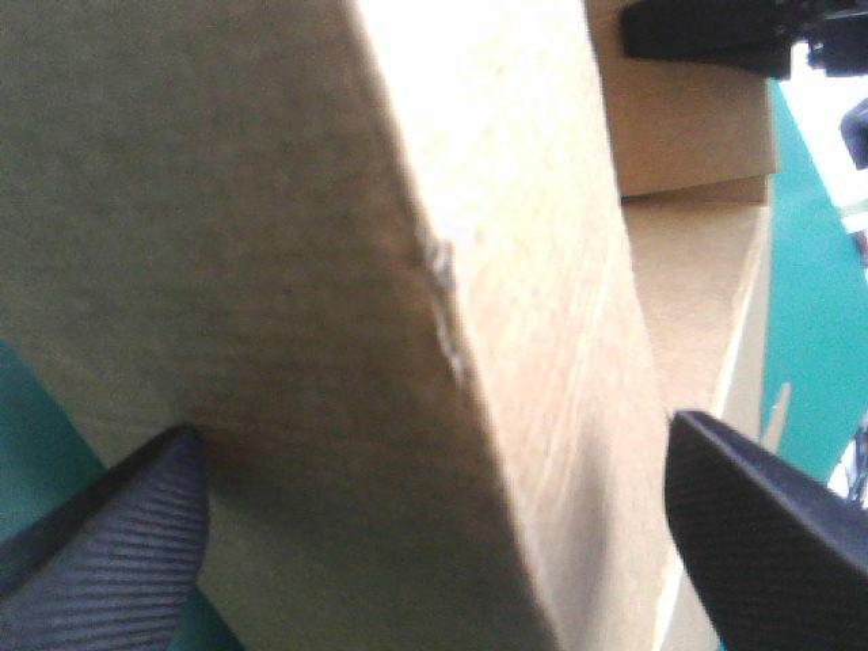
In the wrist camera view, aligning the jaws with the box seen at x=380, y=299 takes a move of 0.3 in left and 1.7 in up.
